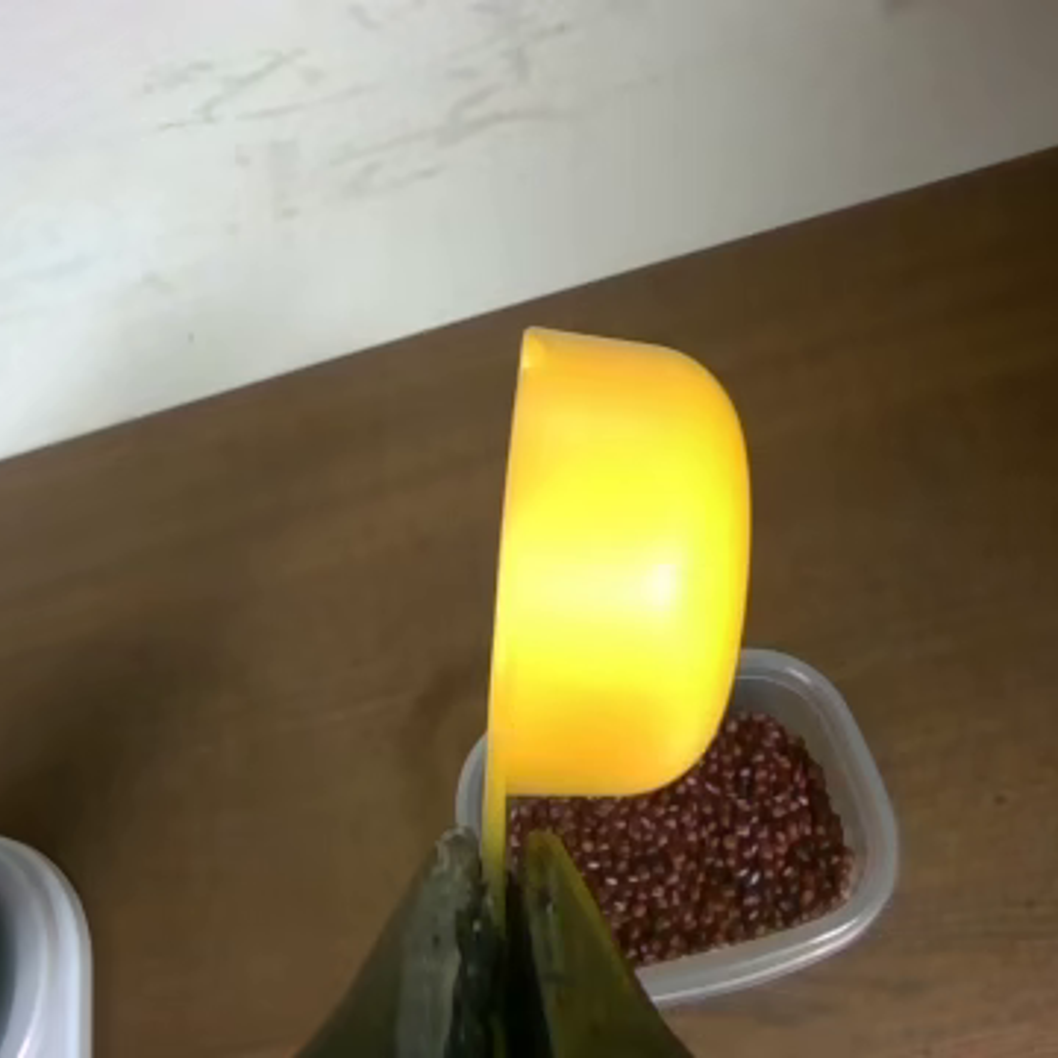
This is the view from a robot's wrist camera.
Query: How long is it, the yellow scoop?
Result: 5.1 centimetres.
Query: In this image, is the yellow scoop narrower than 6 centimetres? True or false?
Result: True.
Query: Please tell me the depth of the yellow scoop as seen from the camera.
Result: 9.9 centimetres.
